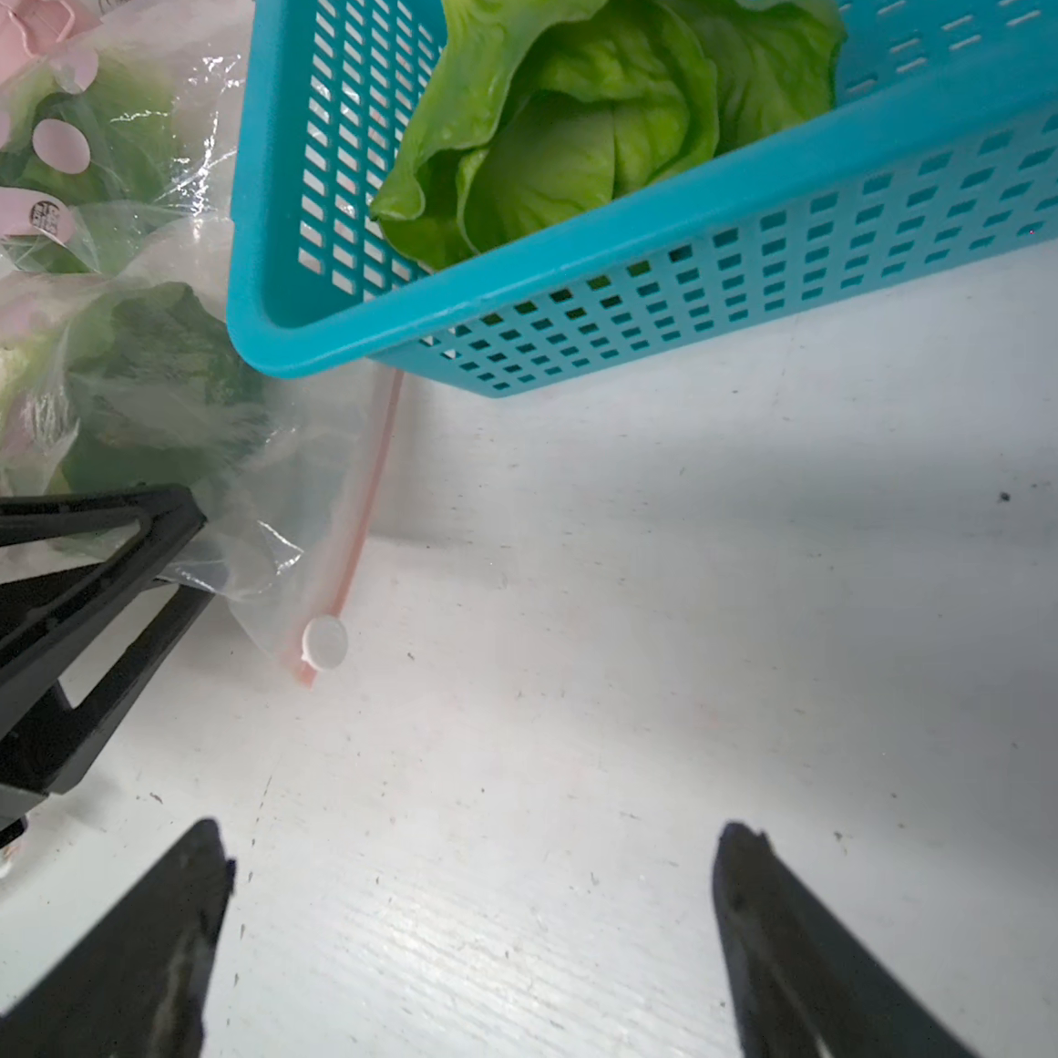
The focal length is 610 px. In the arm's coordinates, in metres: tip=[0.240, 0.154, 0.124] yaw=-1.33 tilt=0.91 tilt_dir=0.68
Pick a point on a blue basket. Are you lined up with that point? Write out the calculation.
Blue basket: at (1053, 98)
Where the gripper would land if it went straight down: (644, 799)
Offset right in the image ≈ 0.107 m
Offset up in the image ≈ 0.124 m
Image right, in the arm's axes = (cos(yaw), sin(yaw)) = (cos(-1.33), sin(-1.33)) = (0.238, -0.971)
Image up, in the arm's axes = (-sin(yaw), cos(yaw)) = (0.971, 0.238)
Move = offset right · image right + offset up · image up = 0.107 · (0.238, -0.971) + 0.124 · (0.971, 0.238) = (0.146, -0.074) m
Goal = tip + move = (0.240, 0.154) + (0.146, -0.074) = (0.386, 0.080) m
Distance to move = √(0.146² + (-0.074)²) = 0.164 m
Lined up (within 0.02 m)? 0.164 ≥ 0.02, so no
